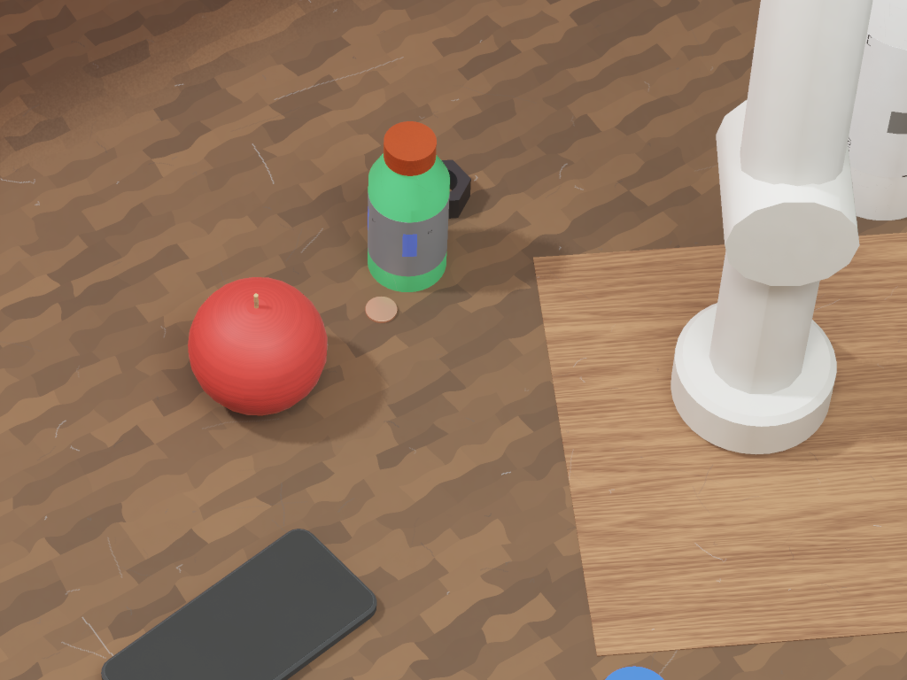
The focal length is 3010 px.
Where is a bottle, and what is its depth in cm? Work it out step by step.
Pixel: (407, 210)
Opposite edges: (368, 206), (448, 206)
Apparent span = 448 - 368 = 80 px
Real span ≈ 4.6 cm
Depth = focal length · real span / apparent span = 3010 · 4.6 / 80 = 173.1 cm
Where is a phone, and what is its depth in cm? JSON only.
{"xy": [254, 619], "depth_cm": 162.6}
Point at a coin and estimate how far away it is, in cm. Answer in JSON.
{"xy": [381, 309], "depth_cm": 176.6}
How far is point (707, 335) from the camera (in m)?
1.718
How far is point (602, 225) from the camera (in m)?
1.812
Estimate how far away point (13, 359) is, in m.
1.738
